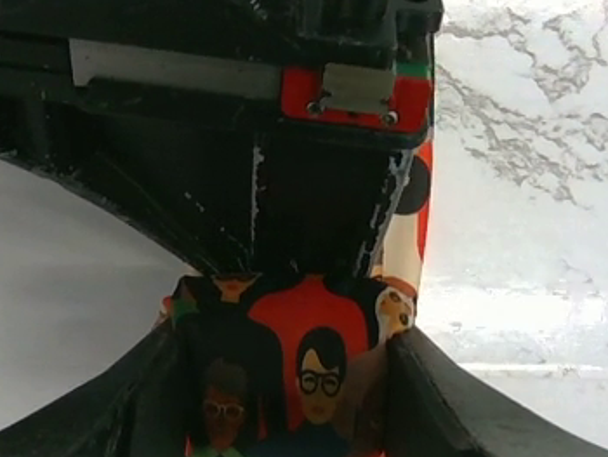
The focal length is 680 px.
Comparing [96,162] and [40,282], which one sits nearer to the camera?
[96,162]

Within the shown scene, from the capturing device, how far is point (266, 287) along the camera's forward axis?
13.2 centimetres

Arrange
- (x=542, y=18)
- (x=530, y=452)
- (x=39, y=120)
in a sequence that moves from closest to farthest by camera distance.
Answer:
(x=530, y=452)
(x=39, y=120)
(x=542, y=18)

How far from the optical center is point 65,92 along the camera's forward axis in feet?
0.331

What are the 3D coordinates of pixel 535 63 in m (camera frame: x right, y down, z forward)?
(0.057, -0.041, 0.170)

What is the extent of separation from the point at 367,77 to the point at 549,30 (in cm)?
10.1

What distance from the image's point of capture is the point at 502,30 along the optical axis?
16.8cm

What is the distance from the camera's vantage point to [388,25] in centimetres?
8.8

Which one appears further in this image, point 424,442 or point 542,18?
point 542,18

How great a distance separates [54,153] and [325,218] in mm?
50

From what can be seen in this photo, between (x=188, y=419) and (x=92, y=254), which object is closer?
(x=188, y=419)

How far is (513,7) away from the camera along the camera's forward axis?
0.549 feet

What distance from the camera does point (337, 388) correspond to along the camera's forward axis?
127 mm

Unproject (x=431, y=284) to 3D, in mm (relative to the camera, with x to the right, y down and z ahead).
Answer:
(33, 15, 179)

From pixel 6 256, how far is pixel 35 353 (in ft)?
0.088

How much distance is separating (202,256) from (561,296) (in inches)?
3.89

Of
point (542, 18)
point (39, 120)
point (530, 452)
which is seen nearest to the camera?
point (530, 452)

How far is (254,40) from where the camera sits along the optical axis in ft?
0.280

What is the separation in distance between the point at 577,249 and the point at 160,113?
127mm

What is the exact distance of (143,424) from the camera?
0.095 meters

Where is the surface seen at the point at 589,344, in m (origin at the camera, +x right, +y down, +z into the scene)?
(0.077, 0.032, 0.185)

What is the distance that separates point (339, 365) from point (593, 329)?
0.302 ft

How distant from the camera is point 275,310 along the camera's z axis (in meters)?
0.128
